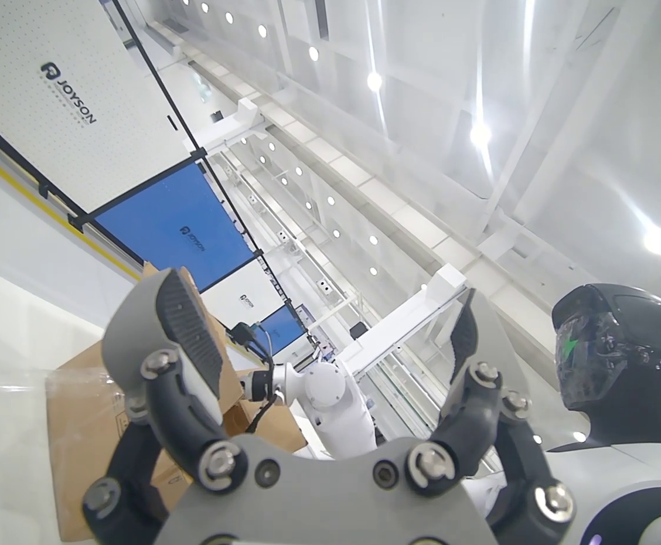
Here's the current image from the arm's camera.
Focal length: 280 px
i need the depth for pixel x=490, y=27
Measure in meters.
3.69
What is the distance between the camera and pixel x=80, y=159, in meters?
1.87
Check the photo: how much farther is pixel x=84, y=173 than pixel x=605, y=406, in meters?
1.54
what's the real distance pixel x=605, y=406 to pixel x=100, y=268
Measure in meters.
2.78
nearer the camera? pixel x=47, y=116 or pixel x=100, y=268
pixel x=47, y=116
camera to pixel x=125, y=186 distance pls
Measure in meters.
2.14
